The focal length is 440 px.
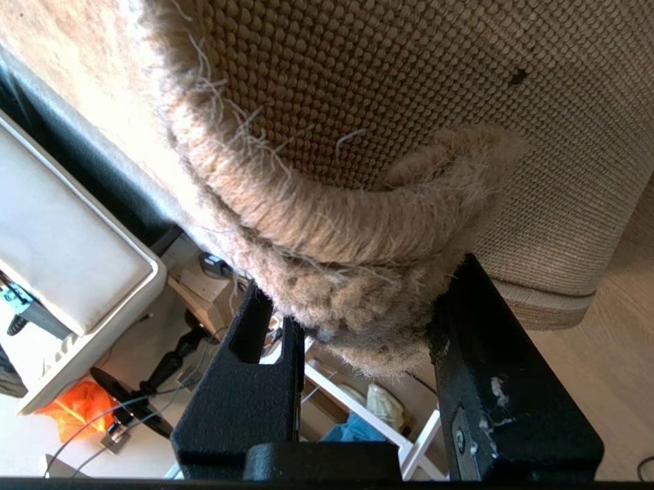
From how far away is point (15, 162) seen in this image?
1.07 metres

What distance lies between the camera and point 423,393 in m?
1.10

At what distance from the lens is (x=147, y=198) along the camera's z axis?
1258 millimetres

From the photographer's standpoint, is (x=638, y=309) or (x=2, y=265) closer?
(x=638, y=309)

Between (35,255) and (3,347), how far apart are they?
0.40m

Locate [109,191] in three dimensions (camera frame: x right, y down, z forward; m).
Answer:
(-0.684, -0.168, 1.374)

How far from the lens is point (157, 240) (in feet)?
4.38

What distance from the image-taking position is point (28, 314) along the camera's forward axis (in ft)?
3.41

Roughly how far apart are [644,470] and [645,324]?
368 mm

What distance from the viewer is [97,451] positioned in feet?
4.68

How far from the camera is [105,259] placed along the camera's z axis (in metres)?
1.09

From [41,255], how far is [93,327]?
21.2 cm

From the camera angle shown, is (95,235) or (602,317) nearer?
(602,317)

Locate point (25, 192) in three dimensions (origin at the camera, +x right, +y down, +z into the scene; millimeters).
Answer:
(-736, -129, 1062)

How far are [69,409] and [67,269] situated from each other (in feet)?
1.98

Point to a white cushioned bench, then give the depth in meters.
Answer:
[10,204], 1.044 meters

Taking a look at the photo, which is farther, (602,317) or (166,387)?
(166,387)

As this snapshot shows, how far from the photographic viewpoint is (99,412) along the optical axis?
55.25 inches
